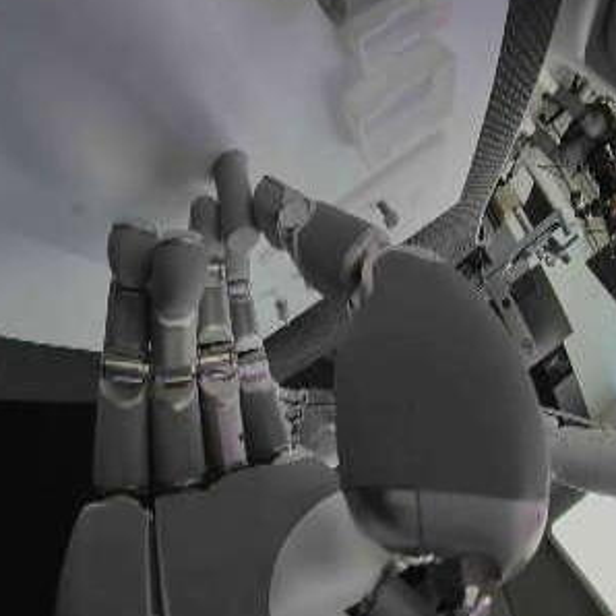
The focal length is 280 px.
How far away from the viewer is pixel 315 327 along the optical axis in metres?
0.486

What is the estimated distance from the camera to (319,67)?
0.375 ft

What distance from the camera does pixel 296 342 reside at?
0.504 meters

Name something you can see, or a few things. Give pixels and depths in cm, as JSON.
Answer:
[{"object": "white board", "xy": [77, 96], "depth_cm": 6.8}]

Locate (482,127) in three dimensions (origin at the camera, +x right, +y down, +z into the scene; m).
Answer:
(0.173, -0.140, 0.219)

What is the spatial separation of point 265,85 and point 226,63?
0.022 meters

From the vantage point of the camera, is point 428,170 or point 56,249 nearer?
point 56,249

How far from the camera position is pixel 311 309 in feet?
1.282

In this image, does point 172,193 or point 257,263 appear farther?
point 257,263

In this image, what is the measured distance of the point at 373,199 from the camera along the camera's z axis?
0.725 ft

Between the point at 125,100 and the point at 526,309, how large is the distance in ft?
4.816

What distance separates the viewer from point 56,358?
7.48 inches

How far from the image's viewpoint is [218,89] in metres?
0.101

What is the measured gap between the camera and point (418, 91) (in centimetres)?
14.9

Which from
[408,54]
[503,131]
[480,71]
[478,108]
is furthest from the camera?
[503,131]

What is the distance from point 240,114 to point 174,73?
0.122 feet

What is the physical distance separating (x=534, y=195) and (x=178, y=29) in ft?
5.241

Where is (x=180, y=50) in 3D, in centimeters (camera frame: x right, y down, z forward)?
(-4.7, -7.7, 8.0)
